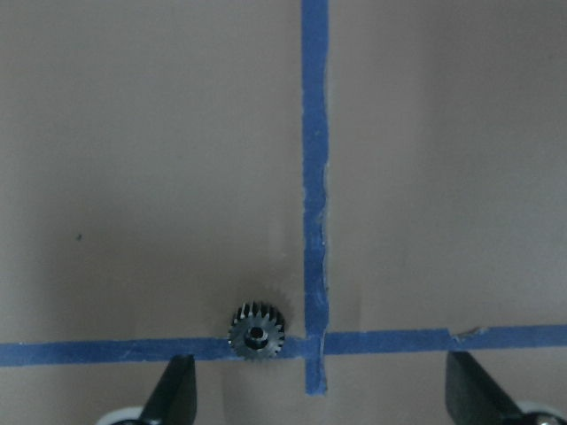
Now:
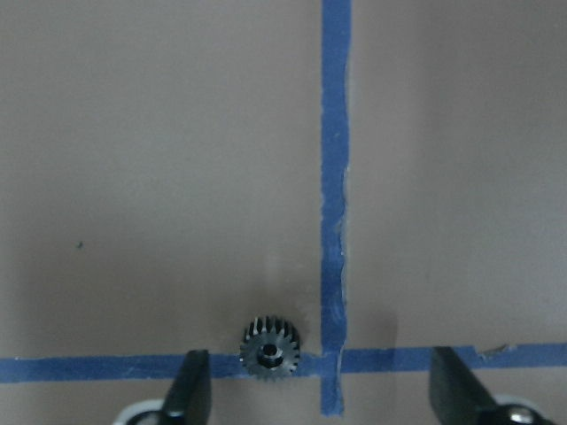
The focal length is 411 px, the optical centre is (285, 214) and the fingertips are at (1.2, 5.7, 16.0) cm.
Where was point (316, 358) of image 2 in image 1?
[300, 341]
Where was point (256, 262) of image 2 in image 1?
[243, 252]
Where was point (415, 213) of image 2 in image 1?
[390, 206]
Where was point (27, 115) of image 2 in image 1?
[28, 117]
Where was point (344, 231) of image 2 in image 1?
[325, 222]
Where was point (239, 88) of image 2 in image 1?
[225, 91]
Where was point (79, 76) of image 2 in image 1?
[76, 81]
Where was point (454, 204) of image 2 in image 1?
[427, 197]
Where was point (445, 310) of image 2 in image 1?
[420, 295]
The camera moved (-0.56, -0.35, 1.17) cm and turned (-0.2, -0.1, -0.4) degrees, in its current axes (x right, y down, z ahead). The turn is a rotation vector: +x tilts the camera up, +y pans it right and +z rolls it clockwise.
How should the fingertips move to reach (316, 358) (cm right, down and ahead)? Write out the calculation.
Same point in image 1: (300, 341)
Lens distortion: small
With the camera's turn undone = (300, 341) rotated by (0.2, 0.1, 0.4) degrees = (300, 340)
Parallax in y = 340 - 358 = -18 px
Pixels from centre = 340 - 214 = 126 px
Depth = (focal length * move down - pixels from centre * move ahead) / parallax = (411 * (-0.35) - 126 * 1.17) / (-18) = (-143.85 - 147.42) / (-18) = -291.27 / (-18) = 16.2 cm
Right of the camera = (x - centre x) * depth / focal length = (316 - 285) * 16.2 / 411 = 1.2 cm
Down from the camera = (y - centre y) * depth / focal length = (358 - 214) * 16.2 / 411 = 5.7 cm
From the fingertips = (right, down, depth) - fingertips = (1.2, 5.7, 16.2) - (1.2, 5.7, 16.0) = (0.0, 0.0, 0.2) cm
If I closed now, would that point be between the fingertips? yes
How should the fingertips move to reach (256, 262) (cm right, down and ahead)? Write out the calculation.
Same point in image 1: (243, 252)
Lens distortion: small, but the parallax is too slight for a reliable depth
Depth: about 15.2 cm
Right of the camera = (x - centre x) * depth / focal length = (256 - 285) * 15.2 / 411 = -1.1 cm
Down from the camera = (y - centre y) * depth / focal length = (262 - 214) * 15.2 / 411 = 1.8 cm
From the fingertips = (right, down, depth) - fingertips = (-1.1, 1.8, 15.2) - (1.2, 5.7, 16.0) = (-2.3, -3.9, -0.8) cm
If I closed now, would that point be between the fingertips? no
